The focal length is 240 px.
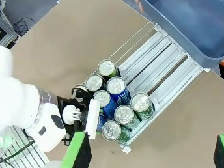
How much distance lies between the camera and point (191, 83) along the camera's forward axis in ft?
2.341

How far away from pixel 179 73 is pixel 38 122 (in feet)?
1.572

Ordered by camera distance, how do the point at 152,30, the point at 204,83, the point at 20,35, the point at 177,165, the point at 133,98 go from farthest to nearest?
the point at 20,35 > the point at 152,30 > the point at 204,83 > the point at 177,165 > the point at 133,98

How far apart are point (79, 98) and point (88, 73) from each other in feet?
0.861

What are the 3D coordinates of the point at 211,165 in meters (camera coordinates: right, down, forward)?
(0.288, 0.247, 0.621)

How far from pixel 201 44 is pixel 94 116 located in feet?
1.025

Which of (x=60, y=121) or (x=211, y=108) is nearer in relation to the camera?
(x=60, y=121)

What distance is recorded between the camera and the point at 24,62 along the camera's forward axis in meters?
0.921

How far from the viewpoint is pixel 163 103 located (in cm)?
71.3

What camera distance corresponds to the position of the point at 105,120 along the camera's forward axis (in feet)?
2.164

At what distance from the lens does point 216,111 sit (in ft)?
2.186

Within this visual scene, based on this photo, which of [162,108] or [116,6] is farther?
[116,6]

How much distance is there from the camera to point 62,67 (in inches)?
33.97

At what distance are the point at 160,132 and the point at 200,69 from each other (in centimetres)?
23.9

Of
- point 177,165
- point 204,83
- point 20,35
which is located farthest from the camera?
point 20,35

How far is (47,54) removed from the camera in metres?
0.901

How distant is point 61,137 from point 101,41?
50.1cm

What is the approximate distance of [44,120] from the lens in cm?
42.4

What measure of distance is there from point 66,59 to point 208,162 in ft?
1.989

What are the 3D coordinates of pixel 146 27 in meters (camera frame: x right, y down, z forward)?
(0.121, -0.203, 0.820)

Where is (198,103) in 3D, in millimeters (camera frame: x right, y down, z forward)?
(265, 62, 689)

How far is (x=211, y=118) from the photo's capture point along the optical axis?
663 millimetres

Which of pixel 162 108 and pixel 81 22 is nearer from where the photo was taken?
pixel 162 108
